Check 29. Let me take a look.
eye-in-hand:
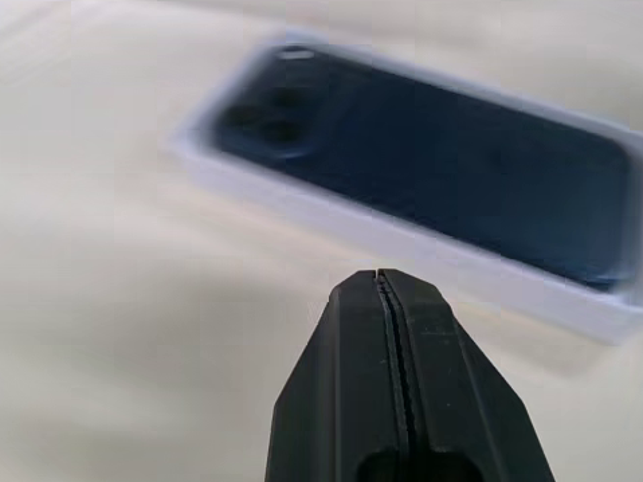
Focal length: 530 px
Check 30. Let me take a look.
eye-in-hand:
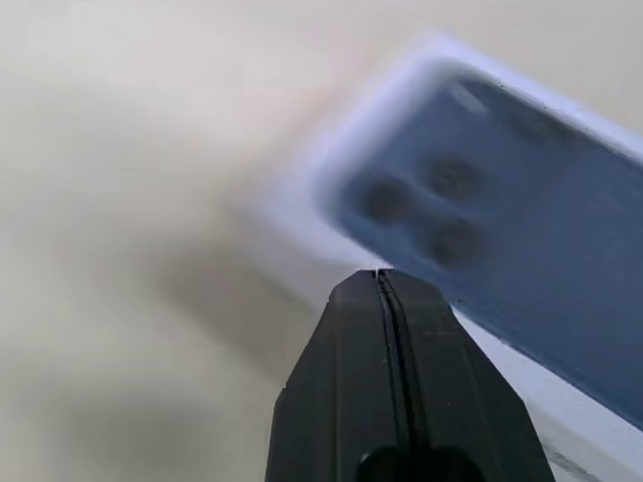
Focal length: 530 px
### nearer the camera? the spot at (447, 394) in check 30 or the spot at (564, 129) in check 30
The spot at (447, 394) in check 30.

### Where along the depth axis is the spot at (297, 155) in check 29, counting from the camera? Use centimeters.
18.6cm.

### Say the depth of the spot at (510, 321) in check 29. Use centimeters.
16.3cm.

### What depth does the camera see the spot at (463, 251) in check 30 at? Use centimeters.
11.8cm.

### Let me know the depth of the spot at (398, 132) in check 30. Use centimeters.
13.8cm.

